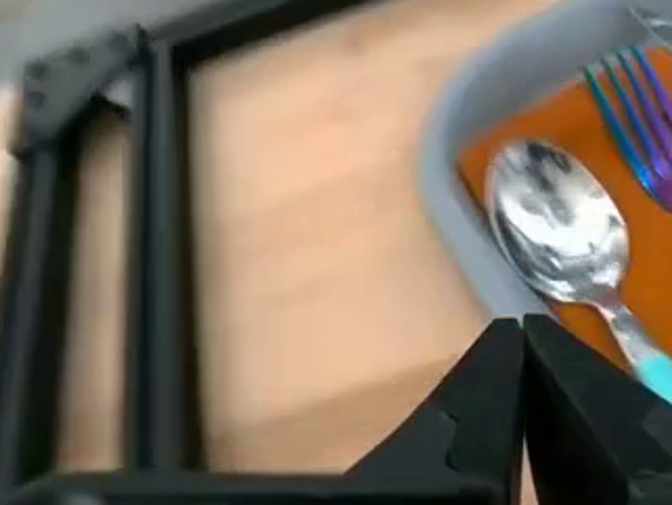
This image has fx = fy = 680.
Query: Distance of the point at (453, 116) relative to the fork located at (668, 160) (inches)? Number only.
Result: 3.4
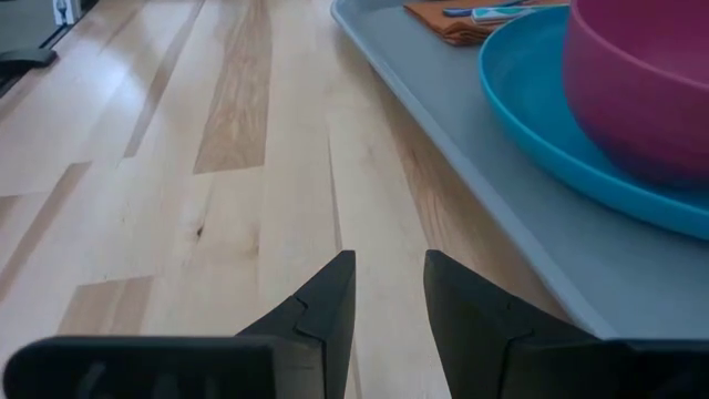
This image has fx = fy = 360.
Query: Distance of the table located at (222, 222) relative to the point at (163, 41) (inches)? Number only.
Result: 10.8
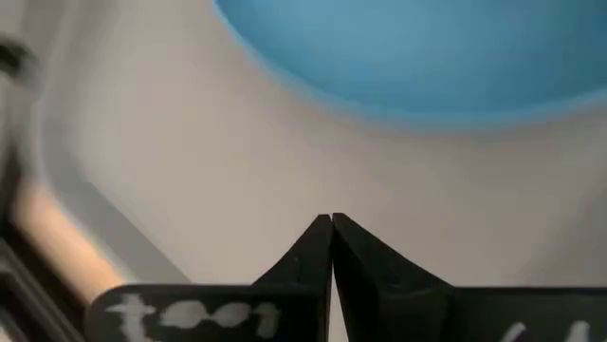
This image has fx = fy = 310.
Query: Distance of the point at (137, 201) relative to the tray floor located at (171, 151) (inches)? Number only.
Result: 2.0
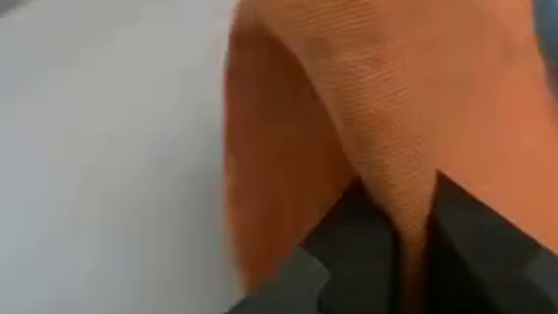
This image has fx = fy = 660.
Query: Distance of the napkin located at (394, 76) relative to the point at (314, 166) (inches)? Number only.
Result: 1.0
